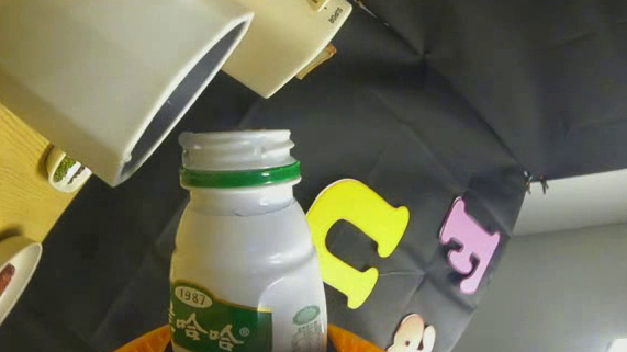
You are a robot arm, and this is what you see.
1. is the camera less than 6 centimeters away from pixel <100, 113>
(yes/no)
No
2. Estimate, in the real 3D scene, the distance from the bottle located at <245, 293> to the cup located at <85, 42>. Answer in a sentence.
From the bottle located at <245, 293> to the cup located at <85, 42> it is 10 centimeters.
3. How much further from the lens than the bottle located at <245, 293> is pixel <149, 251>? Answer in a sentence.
The range offset of pixel <149, 251> beyond the bottle located at <245, 293> is 68 centimeters.
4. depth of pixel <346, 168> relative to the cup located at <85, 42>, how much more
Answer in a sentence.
Measured from the camera, pixel <346, 168> sits behind the cup located at <85, 42> by 104 centimeters.
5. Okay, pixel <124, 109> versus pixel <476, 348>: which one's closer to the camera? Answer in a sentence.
Between pixel <124, 109> and pixel <476, 348>, the one that comes first in depth is pixel <124, 109>.
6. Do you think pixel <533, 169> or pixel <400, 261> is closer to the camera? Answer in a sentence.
When pixel <533, 169> and pixel <400, 261> are compared by distance to the camera, the closer is pixel <400, 261>.
